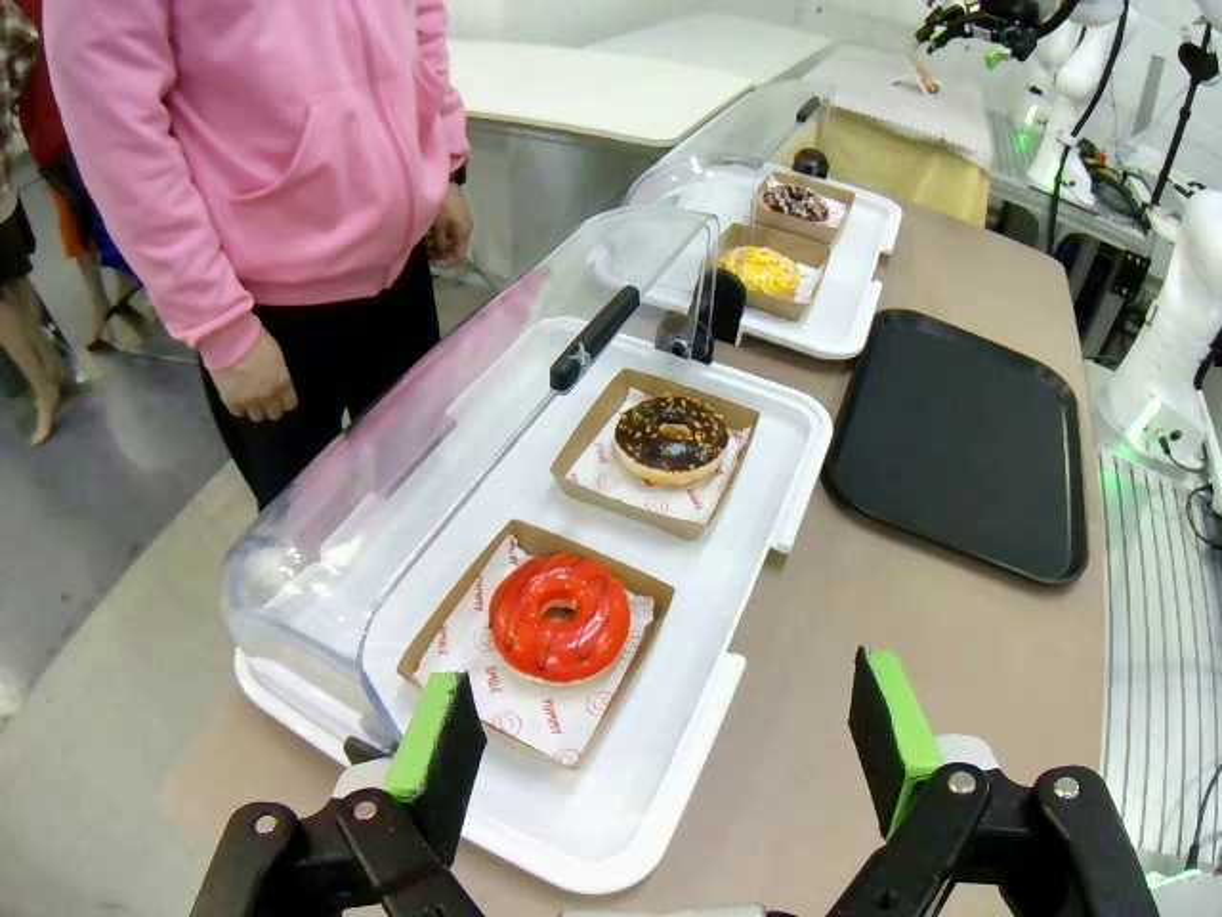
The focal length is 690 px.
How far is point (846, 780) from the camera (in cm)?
40.0
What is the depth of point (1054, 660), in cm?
45.6
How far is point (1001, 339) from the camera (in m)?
0.757
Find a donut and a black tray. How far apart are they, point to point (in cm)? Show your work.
Donut: pixel (558, 612), depth ≈ 45.5 cm
Black tray: pixel (957, 447), depth ≈ 61.6 cm
Gap across the image ≈ 39.0 cm
Depth gap = 61.6 - 45.5 = 16.1 cm
Total distance = √(gap across the image² + depth gap²) = √(39.0² + 16.1²) = 42.2 cm
